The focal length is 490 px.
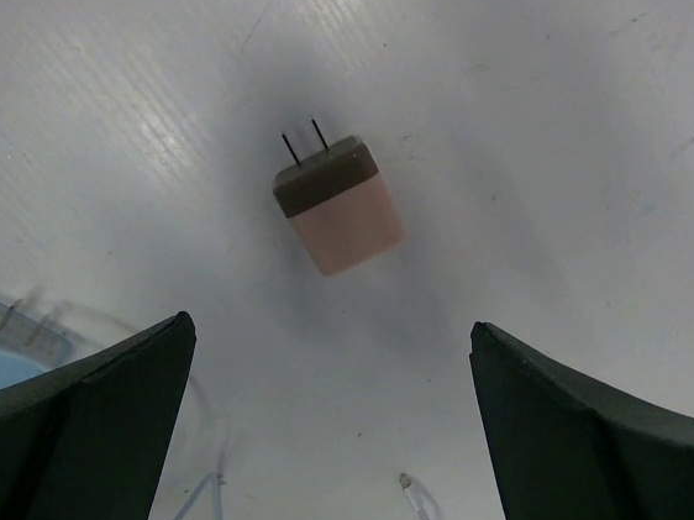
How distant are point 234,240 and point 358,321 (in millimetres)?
73

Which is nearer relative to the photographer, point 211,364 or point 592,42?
point 592,42

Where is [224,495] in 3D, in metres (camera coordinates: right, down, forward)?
(-0.072, 0.138, 0.278)

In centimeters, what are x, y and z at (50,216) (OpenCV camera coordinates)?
(-12.7, -1.8, 20.7)

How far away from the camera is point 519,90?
0.21 m

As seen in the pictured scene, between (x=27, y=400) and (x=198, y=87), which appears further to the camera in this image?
(x=198, y=87)

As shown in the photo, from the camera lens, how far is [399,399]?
26.4cm

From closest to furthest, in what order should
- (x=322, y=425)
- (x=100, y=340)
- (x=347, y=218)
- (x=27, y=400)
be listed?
(x=27, y=400) → (x=347, y=218) → (x=100, y=340) → (x=322, y=425)

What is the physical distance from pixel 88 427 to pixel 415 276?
0.17m

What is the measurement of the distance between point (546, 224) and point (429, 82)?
0.292 ft

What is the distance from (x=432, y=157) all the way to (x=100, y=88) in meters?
0.14

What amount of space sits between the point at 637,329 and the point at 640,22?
0.15 m

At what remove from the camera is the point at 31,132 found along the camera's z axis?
7.61 inches

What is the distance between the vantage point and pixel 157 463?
12.3 cm

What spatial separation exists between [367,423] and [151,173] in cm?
17.1

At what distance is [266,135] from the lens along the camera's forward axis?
0.666ft

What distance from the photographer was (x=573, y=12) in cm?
19.6

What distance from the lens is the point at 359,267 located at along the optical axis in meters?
0.23

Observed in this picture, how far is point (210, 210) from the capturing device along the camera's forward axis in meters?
0.21

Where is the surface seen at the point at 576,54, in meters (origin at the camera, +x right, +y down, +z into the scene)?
(0.096, -0.086, 0.203)

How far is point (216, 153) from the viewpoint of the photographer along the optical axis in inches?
8.01

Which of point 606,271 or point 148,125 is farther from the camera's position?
point 606,271

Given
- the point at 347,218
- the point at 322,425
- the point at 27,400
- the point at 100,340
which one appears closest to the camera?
the point at 27,400
